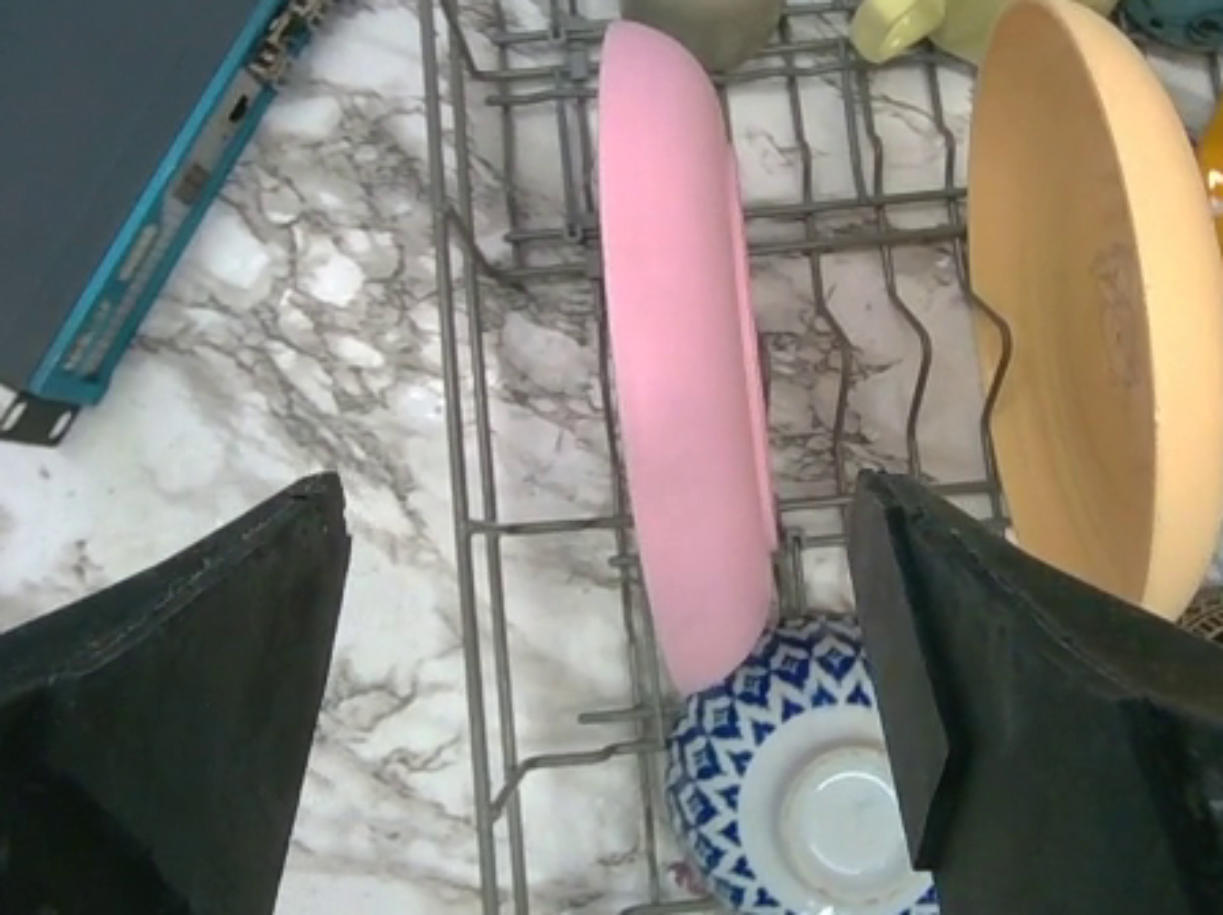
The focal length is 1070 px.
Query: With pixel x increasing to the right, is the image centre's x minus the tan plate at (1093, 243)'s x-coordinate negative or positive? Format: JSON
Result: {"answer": "negative"}
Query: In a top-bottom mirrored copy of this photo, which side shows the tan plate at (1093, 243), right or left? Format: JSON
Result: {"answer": "right"}
